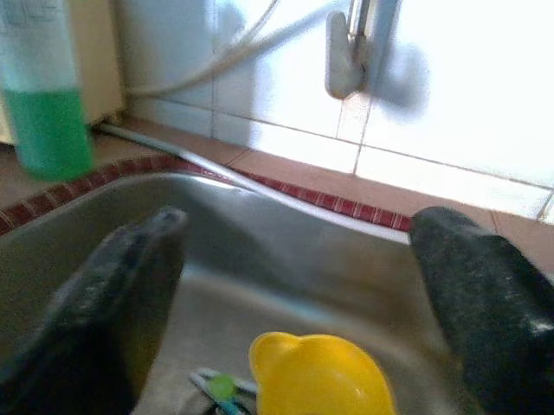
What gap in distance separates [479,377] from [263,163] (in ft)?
1.122

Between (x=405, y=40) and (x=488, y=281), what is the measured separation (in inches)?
12.44

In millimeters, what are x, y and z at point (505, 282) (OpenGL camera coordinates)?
(43, -14, -65)

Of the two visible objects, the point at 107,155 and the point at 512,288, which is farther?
the point at 107,155

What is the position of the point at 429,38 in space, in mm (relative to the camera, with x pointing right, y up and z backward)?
(141, 152, -315)

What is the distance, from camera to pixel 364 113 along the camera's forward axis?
36.4cm

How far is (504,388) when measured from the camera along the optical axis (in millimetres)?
63

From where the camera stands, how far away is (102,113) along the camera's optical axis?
413 mm

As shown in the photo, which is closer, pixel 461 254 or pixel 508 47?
pixel 461 254

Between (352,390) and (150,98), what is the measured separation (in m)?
0.406

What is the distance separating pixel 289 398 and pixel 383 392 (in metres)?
0.076

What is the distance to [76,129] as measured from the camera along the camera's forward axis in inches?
12.25

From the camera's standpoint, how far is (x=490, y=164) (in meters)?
0.340

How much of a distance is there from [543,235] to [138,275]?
37.4 centimetres

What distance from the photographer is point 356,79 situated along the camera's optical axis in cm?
29.6

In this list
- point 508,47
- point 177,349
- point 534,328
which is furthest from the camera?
point 177,349

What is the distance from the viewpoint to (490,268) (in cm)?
6.8

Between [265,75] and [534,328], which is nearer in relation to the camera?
[534,328]

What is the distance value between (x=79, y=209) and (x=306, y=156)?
24.2 cm

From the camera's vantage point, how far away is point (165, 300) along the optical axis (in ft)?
0.266

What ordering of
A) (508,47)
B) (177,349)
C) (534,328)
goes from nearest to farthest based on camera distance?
(534,328) < (508,47) < (177,349)

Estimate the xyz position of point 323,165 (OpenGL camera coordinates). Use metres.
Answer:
(0.056, 0.046, -0.405)

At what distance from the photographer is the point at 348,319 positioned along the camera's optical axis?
0.363 m
